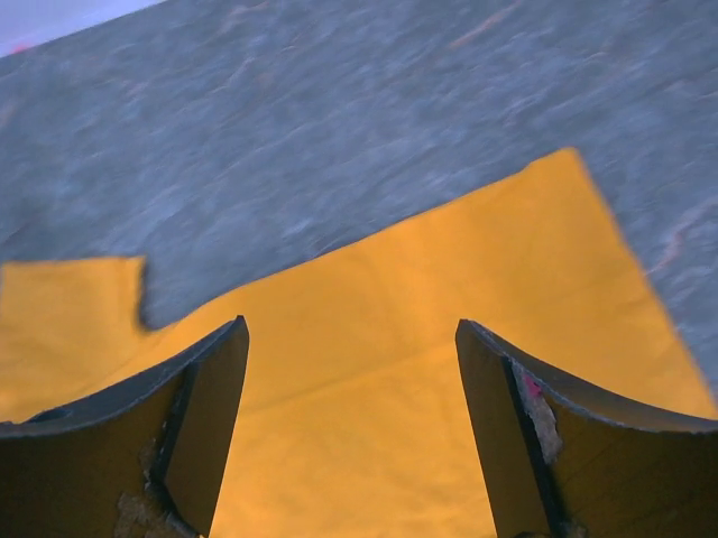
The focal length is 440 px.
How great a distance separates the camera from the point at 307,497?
0.34 metres

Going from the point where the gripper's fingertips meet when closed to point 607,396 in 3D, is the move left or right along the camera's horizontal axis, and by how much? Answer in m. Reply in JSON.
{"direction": "right", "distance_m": 0.051}

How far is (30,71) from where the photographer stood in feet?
1.60

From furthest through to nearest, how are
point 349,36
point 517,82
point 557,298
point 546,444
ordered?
point 349,36
point 517,82
point 557,298
point 546,444

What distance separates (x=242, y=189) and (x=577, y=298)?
1.009ft

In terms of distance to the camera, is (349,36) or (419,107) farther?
(349,36)

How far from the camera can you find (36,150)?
0.46 metres

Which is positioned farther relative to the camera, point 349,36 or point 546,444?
point 349,36

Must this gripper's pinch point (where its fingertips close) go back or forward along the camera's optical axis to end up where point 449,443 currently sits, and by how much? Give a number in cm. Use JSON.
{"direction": "forward", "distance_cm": 19.0}

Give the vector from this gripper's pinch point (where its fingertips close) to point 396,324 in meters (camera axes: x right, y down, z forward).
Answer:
(0.035, 0.024, 0.216)

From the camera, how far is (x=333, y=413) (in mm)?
356

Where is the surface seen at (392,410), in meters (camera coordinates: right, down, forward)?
(0.028, 0.112, 0.350)

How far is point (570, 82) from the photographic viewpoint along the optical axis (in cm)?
39.0

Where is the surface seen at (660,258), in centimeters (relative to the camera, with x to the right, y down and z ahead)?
(24.2, -0.9, 34.6)

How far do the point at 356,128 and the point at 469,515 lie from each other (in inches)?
13.35

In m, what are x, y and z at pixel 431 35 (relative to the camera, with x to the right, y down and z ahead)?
(0.072, -0.227, 0.421)

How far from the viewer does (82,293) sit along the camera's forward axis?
0.42 meters

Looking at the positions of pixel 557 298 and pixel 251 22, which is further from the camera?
pixel 251 22

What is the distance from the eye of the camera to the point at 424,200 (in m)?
0.39

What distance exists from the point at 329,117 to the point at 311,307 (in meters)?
0.18

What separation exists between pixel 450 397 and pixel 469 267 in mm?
107

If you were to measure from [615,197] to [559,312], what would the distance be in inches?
4.28

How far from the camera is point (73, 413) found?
0.247 ft

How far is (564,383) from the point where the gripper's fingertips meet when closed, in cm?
7.4

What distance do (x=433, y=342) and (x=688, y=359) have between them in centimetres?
19.0

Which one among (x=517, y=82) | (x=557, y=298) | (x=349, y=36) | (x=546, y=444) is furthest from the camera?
(x=349, y=36)

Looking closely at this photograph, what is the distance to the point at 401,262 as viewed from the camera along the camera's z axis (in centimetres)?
37.6
